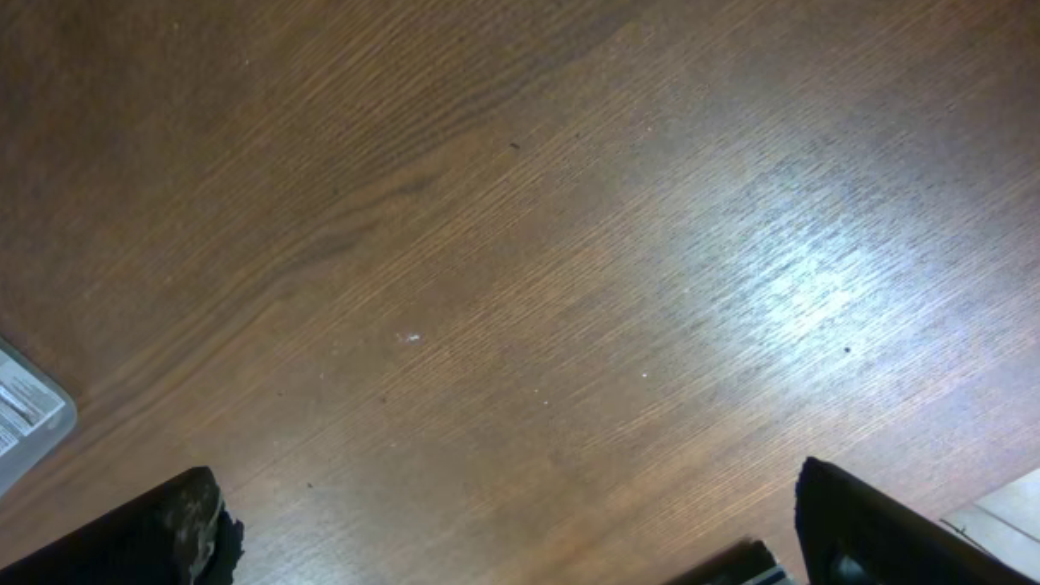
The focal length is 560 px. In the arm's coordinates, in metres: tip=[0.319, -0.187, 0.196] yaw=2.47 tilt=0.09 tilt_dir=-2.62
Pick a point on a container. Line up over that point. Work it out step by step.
Container: at (11, 416)
Where the gripper would land: (476, 230)
Gap right in the image ≈ -0.236 m
Gap up in the image ≈ -0.087 m
Image right, in the arm's axes = (cos(yaw), sin(yaw)) = (cos(2.47), sin(2.47)) = (-0.783, 0.622)
Image up, in the arm's axes = (-sin(yaw), cos(yaw)) = (-0.622, -0.783)
Move = gap right × image right + gap up × image up = -0.236 × (-0.783, 0.622) + (-0.087) × (-0.622, -0.783) = (0.239, -0.079) m
New position = tip + move = (0.319, -0.187) + (0.239, -0.079) = (0.558, -0.266) m
Distance to move = √(0.239² + (-0.079)²) = 0.252 m
Lined up to begin with (within 0.02 m)? 0.252 ≥ 0.02, so no
